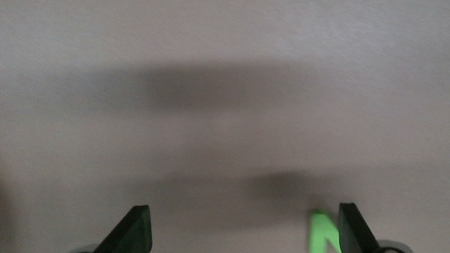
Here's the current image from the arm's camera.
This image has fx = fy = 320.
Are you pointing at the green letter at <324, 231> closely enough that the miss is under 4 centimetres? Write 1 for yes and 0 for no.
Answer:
0
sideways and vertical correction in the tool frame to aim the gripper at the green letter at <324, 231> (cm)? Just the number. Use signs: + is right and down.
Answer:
(4.8, 3.2)
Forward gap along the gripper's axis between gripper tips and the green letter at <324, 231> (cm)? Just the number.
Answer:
3.3
